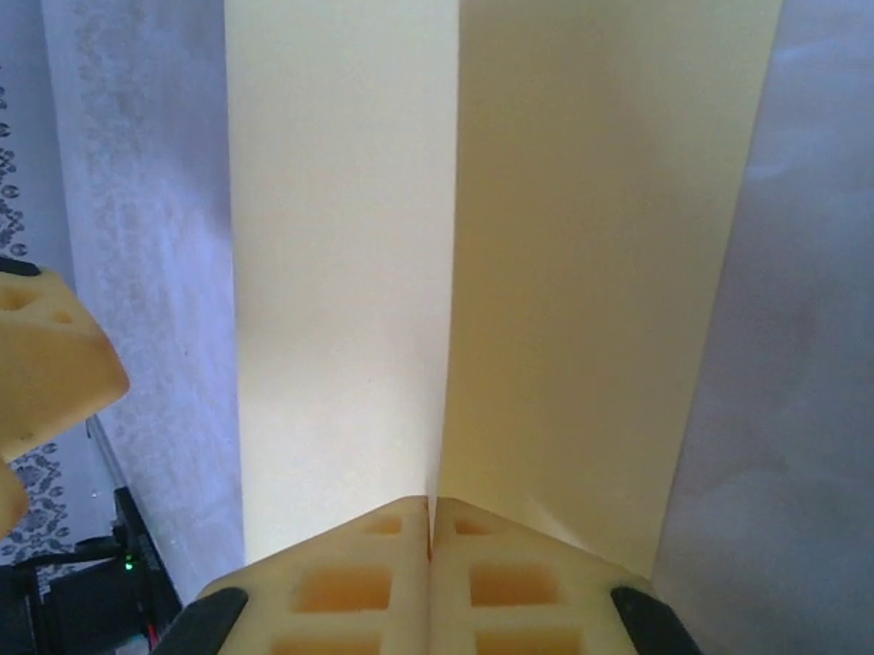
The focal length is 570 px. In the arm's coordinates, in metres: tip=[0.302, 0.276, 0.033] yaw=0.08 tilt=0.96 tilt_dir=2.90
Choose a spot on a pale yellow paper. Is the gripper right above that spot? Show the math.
Pale yellow paper: pixel (614, 70)
Where the gripper would land: (517, 490)
Offset right in the picture ≈ 0.018 m
Offset up in the picture ≈ 0.070 m
Picture right, in the arm's axes = (cos(yaw), sin(yaw)) = (cos(0.08), sin(0.08)) = (0.997, 0.080)
Picture up, in the arm's axes = (-sin(yaw), cos(yaw)) = (-0.080, 0.997)
Move = offset right × picture right + offset up × picture up = 0.018 × (0.997, 0.080) + 0.070 × (-0.080, 0.997) = (0.012, 0.071) m
New position = tip + move = (0.302, 0.276) + (0.012, 0.071) = (0.314, 0.347) m
Distance to move = √(0.012² + 0.071²) = 0.072 m
Lined up (within 0.02 m)? 0.072 ≥ 0.02, so no
